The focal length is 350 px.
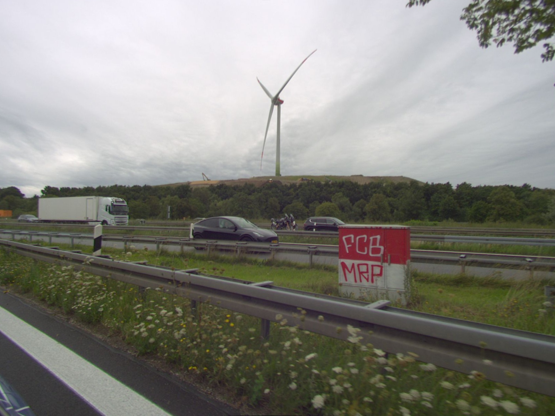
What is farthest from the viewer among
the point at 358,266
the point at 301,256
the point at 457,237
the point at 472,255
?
the point at 457,237

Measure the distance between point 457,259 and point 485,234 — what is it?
24981 millimetres

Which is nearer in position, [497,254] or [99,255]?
[497,254]

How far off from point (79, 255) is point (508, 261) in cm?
1511

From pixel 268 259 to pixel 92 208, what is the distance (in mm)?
38150

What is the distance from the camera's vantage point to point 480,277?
8.31 m

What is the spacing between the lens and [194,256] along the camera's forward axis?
12.6 meters

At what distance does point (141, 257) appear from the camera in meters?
13.7

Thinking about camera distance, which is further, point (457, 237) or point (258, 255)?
point (457, 237)

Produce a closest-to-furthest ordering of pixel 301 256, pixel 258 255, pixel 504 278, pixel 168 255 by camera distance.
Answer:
1. pixel 504 278
2. pixel 301 256
3. pixel 258 255
4. pixel 168 255

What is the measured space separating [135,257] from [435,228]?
2694 centimetres

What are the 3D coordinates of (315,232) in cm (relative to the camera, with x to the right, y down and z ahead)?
(254, 158, 2338)

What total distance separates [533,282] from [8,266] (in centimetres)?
1199

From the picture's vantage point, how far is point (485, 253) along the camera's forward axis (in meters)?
8.58

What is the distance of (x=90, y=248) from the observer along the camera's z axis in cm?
1616

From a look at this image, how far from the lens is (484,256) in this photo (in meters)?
8.51

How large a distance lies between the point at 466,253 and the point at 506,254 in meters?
0.85

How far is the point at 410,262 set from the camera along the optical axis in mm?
6608

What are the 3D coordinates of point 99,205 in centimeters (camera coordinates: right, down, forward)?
(-2202, -29, 4201)

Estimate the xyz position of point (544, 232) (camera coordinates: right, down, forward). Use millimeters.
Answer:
(20829, 1834, 27681)

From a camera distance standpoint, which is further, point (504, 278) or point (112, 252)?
point (112, 252)

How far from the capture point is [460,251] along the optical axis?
28.4 feet

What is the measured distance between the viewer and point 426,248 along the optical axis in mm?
17875
